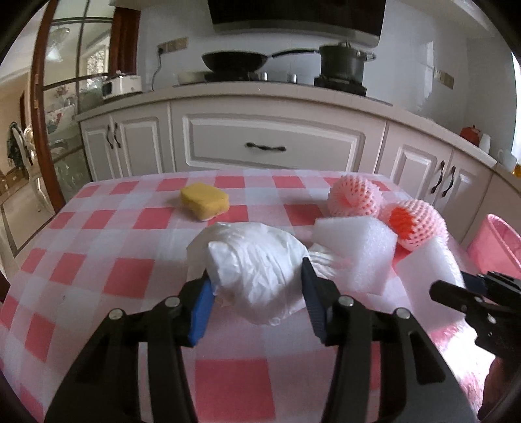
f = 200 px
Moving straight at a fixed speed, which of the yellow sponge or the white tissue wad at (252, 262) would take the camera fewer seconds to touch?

the white tissue wad

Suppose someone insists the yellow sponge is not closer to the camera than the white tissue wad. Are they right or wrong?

right

